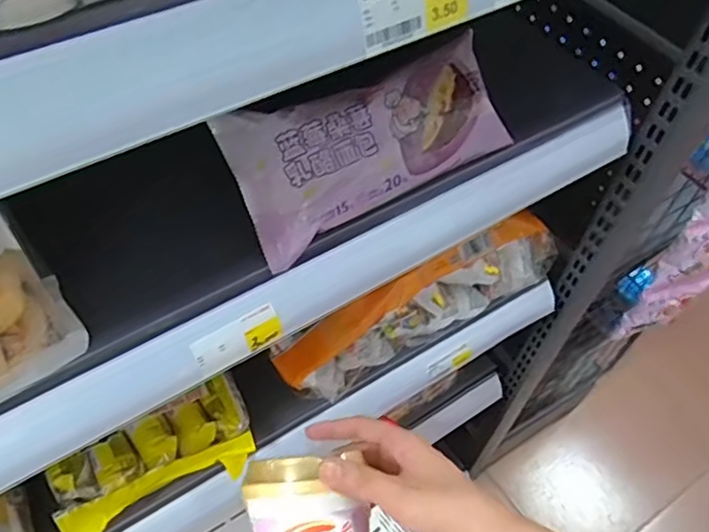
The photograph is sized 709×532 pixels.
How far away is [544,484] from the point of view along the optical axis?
136.6 centimetres

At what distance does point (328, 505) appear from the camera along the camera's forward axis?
0.352 metres

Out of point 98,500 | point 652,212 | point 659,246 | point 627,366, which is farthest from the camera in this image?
point 627,366

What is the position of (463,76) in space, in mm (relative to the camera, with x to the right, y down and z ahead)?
(76, -131, 426)

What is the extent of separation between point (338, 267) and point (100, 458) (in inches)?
11.16

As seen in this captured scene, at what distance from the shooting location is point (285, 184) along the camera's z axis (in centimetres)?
39.1

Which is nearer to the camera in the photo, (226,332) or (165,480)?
(226,332)

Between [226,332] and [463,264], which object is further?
[463,264]

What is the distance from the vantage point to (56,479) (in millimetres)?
499

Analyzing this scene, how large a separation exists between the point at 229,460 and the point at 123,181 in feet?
0.882

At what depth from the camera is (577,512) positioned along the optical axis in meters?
1.357

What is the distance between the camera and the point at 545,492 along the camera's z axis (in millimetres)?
1364

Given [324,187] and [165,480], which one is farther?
[165,480]

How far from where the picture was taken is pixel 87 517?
0.498 m

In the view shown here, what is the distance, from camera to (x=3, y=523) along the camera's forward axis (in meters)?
0.480

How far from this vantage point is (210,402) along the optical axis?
1.808 feet

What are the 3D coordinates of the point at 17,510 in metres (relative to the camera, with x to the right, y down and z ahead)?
(-0.277, 0.201, 0.495)

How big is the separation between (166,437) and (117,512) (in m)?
0.070

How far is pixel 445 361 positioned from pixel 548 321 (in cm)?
21.1

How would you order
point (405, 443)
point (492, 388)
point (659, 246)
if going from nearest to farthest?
point (405, 443) < point (659, 246) < point (492, 388)

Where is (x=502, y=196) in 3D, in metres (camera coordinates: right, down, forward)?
(0.146, -0.069, 0.608)

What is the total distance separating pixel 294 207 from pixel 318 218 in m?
0.017

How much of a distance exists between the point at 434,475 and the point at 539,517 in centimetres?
113.6
